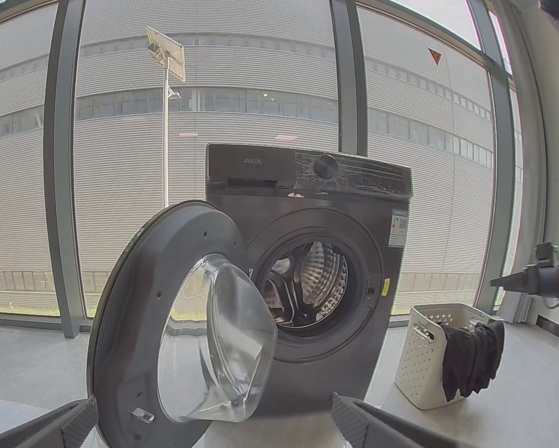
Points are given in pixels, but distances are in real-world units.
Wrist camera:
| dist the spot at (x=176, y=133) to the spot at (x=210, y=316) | 43.3 in |
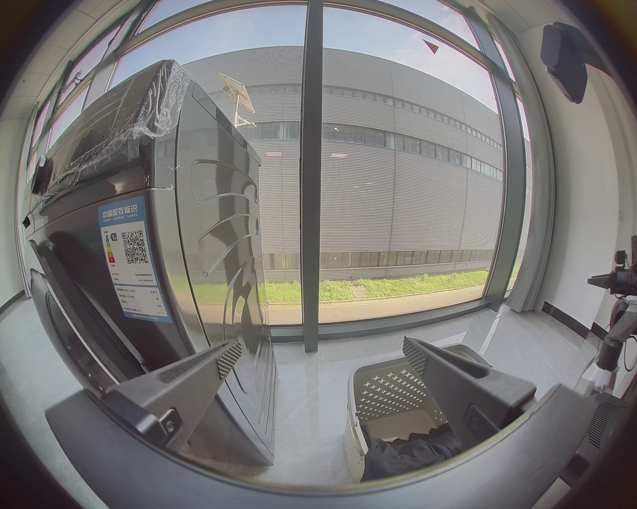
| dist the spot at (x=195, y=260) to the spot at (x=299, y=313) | 31.2 in |
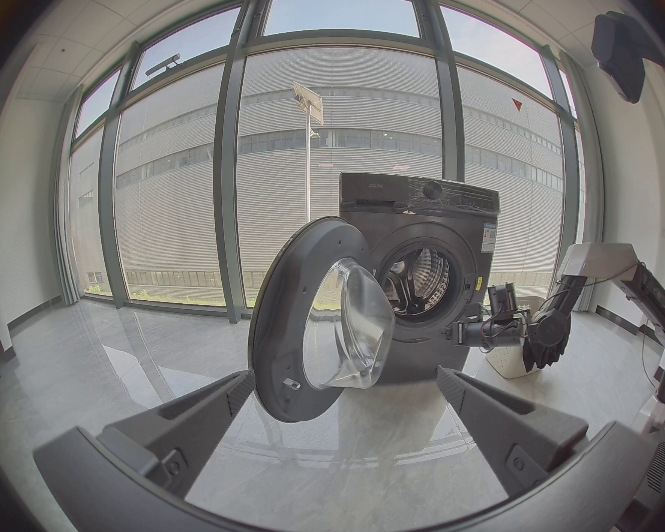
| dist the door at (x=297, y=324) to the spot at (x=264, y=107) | 58.4 in |
